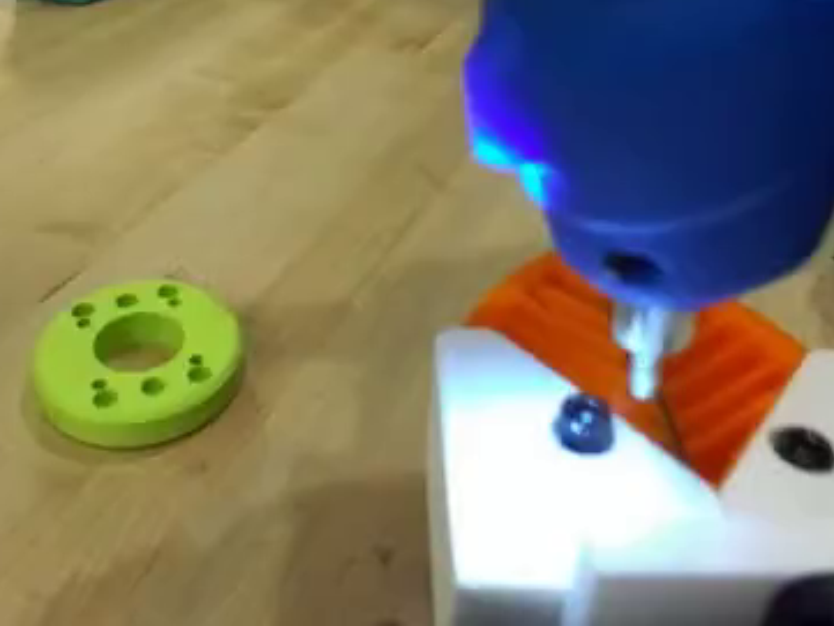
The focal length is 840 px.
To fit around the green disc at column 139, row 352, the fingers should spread 0.085 m.
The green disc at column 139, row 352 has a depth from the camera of 0.380 m.
